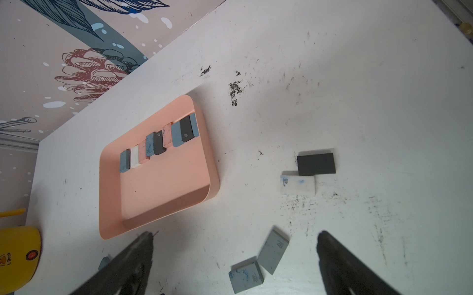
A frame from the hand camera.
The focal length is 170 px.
* **the grey eraser at (247, 275) left/right of gripper:** Right
* **the blue-grey rectangular eraser at (125, 154) ahead of fingertips along the gripper's pointing direction:** 27.8 cm
* **sideways offset of the white eraser at (296, 184) from fingertips:** 8.2 cm right
* **sideways move to the shallow salmon-pink plastic storage box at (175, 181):** 11.9 cm left
* **the blue-grey rectangular eraser at (125, 154) horizontal offset from tool tip:** 26.1 cm left
